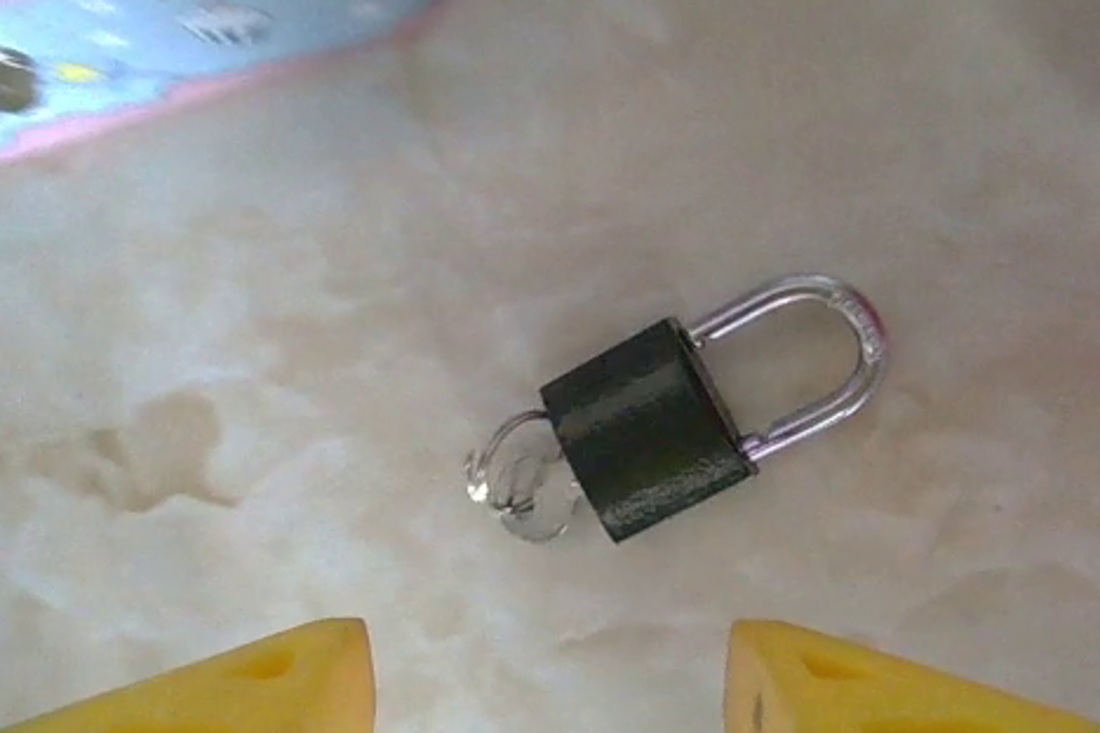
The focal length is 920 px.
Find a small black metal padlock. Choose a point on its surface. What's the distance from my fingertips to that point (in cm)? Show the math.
Where the fingertips would meet: pixel (556, 656), depth ≈ 9.4 cm
Small black metal padlock: pixel (649, 438), depth ≈ 16.0 cm
Ahead = object depth − fingertip depth = 16.0 − 9.4 = 6.6 cm
Right of the fingertips ≈ 1.7 cm
Down from the fingertips ≈ -1.3 cm
Straight-line distance = √(ahead² + right² + down²) = √(6.6² + 1.7² + (-1.3)²) = 6.9 cm
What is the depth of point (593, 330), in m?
0.178
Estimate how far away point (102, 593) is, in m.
0.218
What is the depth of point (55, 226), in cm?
22.6
